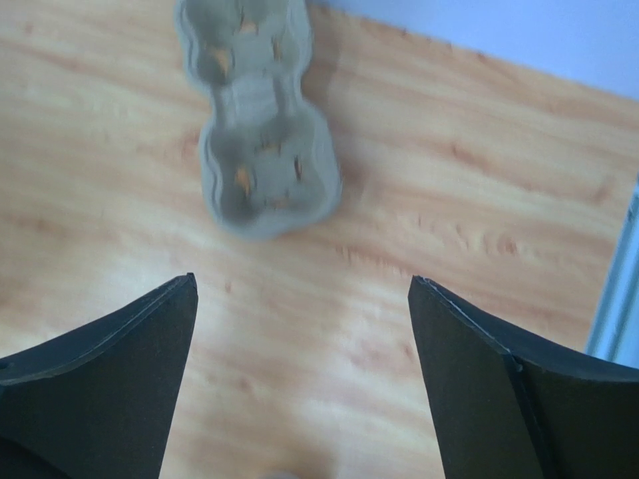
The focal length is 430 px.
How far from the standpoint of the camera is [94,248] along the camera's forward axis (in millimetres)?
366

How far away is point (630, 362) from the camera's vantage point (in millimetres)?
376

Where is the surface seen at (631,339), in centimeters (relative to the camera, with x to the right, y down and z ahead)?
(27.1, 8.7, 38.1)

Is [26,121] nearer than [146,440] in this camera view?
No

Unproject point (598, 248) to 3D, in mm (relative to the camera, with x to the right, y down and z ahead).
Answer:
(236, 8, 370)

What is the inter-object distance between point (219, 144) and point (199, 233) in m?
0.080

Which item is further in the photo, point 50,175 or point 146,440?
point 50,175

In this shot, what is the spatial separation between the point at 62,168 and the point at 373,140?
0.897 ft

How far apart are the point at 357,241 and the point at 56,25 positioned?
1.085 feet

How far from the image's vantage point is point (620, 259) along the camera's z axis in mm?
381

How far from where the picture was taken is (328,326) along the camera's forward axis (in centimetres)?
36.7

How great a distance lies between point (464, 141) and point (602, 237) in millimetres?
142

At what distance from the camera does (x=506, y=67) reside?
0.373m

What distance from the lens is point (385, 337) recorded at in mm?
367

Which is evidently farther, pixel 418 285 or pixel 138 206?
pixel 138 206

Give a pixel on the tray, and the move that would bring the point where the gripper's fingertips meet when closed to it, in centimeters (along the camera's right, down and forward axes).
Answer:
[268,129], offset (-3.5, -10.5, 19.5)

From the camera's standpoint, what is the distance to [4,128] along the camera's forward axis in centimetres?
36.8

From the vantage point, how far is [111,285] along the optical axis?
0.366m
